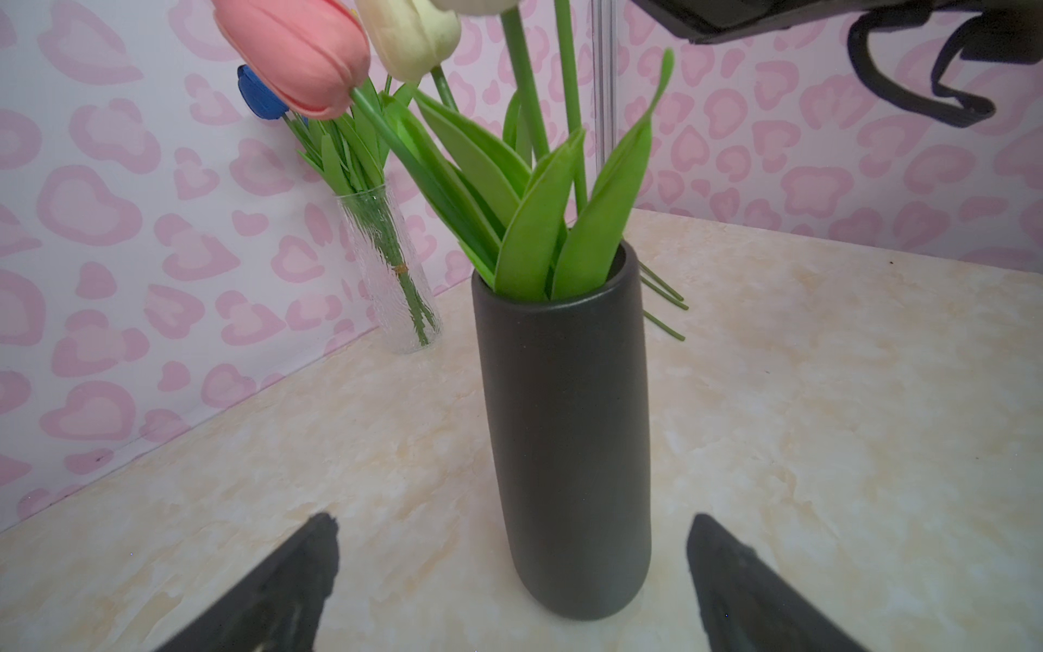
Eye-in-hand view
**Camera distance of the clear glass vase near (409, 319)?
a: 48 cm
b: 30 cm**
a

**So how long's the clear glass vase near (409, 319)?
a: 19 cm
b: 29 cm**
a

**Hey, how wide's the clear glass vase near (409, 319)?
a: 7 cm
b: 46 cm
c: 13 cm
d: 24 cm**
a

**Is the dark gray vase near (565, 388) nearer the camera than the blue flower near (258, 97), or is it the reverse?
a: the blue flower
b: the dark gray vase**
b

